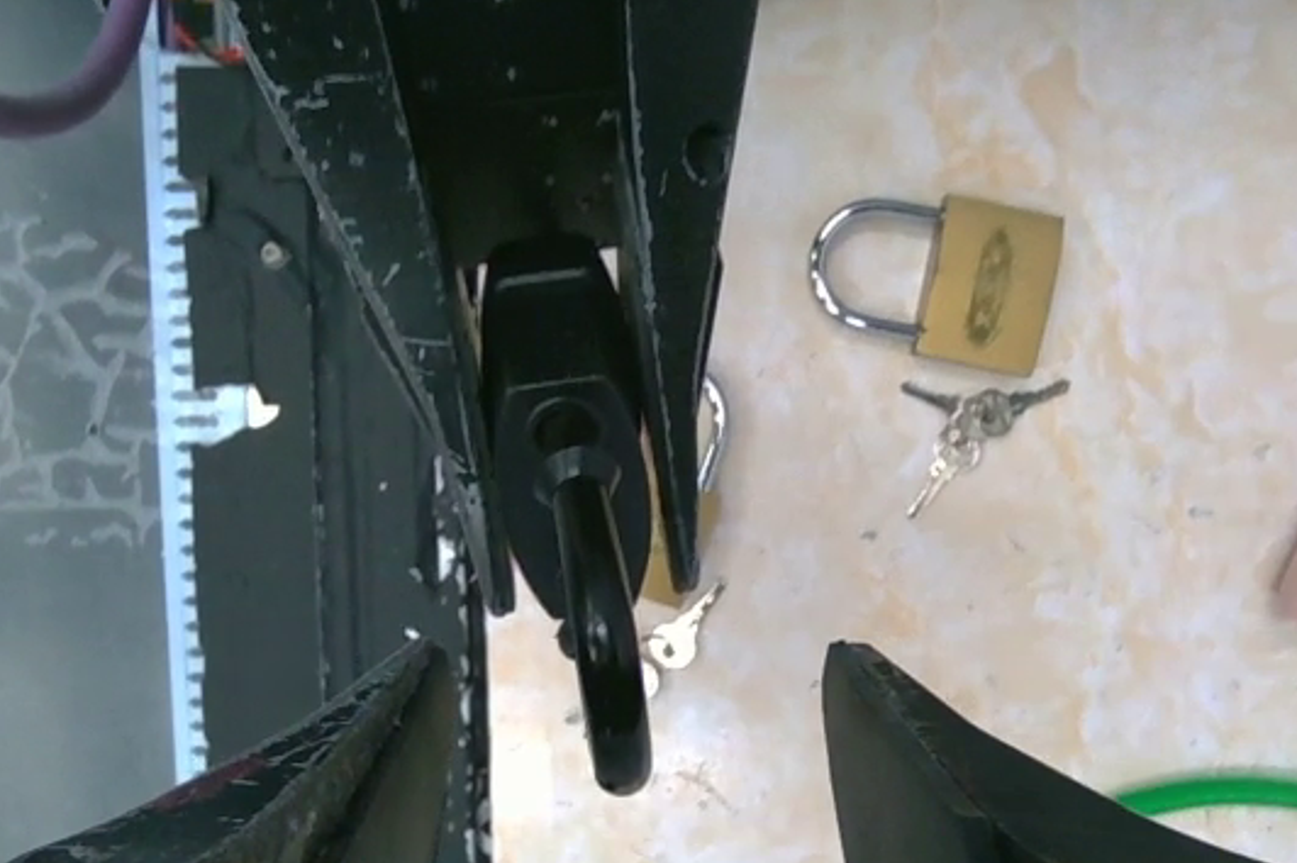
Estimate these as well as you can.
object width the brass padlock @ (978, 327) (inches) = 2.5
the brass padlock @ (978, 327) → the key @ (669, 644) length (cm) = 18.6
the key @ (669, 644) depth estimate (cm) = 45.7
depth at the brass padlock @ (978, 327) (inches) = 17.1
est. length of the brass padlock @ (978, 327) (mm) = 100
